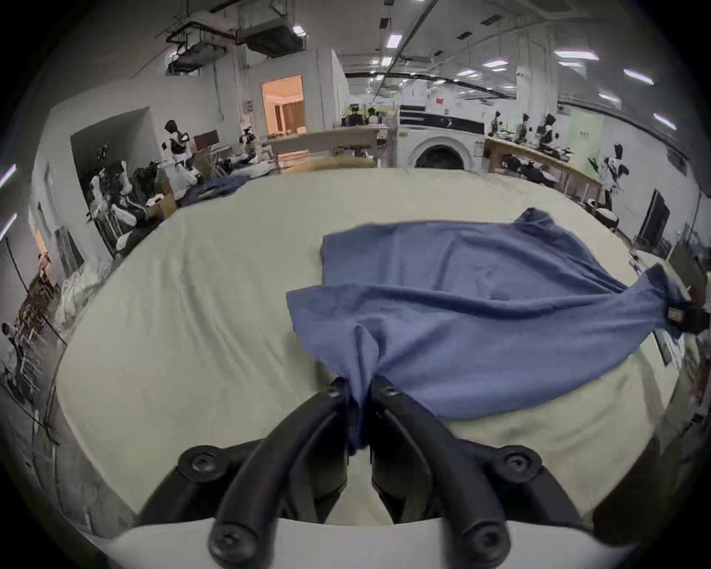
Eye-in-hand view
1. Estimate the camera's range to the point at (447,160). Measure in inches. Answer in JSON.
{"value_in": 44.7}
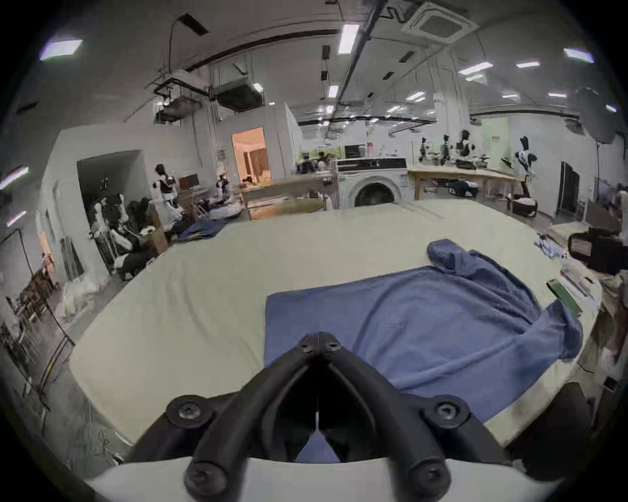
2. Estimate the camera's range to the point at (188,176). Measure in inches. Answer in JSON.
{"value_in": 166.2}
